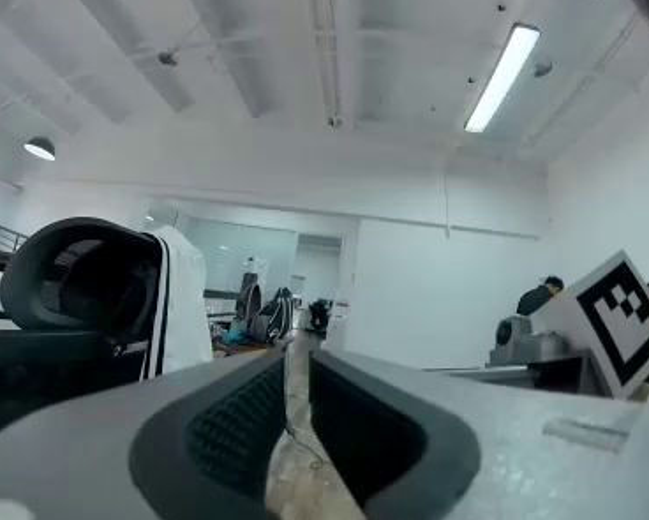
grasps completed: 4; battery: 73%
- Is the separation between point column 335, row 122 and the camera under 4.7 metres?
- Yes
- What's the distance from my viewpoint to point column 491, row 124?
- 2.57 metres
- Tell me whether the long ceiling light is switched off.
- No, it's lit.
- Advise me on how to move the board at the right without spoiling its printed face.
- Hold it by its edges.
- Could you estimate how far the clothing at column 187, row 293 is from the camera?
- 0.40 metres
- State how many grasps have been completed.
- 4 grasps have been completed.
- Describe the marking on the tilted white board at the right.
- Black-and-white square marker pattern
